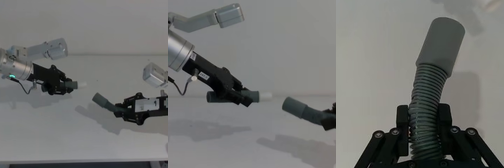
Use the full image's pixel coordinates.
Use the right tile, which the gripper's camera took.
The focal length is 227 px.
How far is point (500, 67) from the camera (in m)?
0.305
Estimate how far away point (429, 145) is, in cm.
15.1
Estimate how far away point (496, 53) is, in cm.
31.5
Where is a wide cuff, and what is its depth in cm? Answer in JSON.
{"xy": [441, 45], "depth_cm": 16.5}
